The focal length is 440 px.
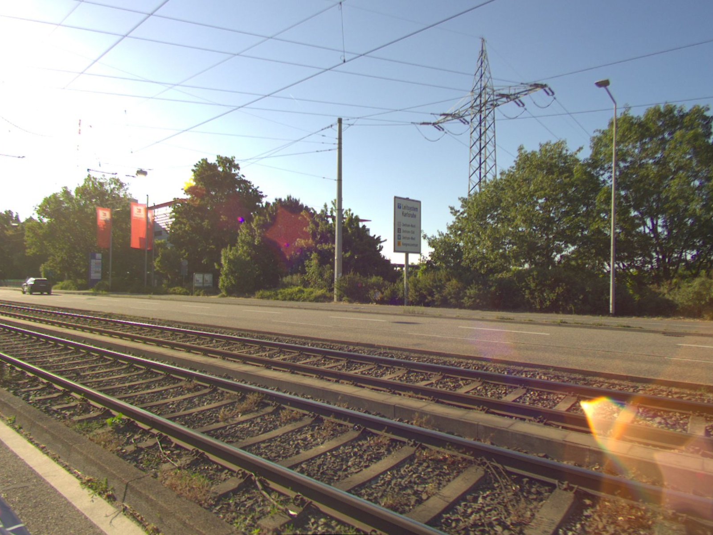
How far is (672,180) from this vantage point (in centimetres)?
2531

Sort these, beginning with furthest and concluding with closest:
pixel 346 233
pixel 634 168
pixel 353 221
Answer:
pixel 353 221 → pixel 346 233 → pixel 634 168

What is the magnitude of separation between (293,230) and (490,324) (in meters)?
25.2

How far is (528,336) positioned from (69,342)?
1168 centimetres

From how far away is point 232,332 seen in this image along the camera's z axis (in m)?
12.2

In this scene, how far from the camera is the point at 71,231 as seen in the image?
175ft

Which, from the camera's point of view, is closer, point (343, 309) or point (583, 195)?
point (343, 309)

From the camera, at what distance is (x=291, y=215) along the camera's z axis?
38967 mm

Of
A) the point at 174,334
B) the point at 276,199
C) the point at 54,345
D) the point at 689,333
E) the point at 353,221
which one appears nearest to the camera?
the point at 54,345

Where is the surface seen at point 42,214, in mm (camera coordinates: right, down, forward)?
(-38448, -6335, 52411)

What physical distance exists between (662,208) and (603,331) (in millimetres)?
11706

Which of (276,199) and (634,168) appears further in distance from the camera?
(276,199)

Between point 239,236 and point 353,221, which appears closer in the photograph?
point 353,221

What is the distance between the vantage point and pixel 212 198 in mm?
44302

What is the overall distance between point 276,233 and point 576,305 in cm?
2485

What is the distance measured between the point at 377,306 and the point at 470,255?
8.20m

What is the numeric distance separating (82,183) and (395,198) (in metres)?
52.7

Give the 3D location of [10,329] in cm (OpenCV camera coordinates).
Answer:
(-1056, 182, 1300)

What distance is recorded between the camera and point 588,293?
19816mm

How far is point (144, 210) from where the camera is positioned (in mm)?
44614

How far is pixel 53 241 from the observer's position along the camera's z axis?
51.6m

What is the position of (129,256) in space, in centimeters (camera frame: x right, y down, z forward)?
(-3064, -142, 5838)

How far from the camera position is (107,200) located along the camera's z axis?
58863mm
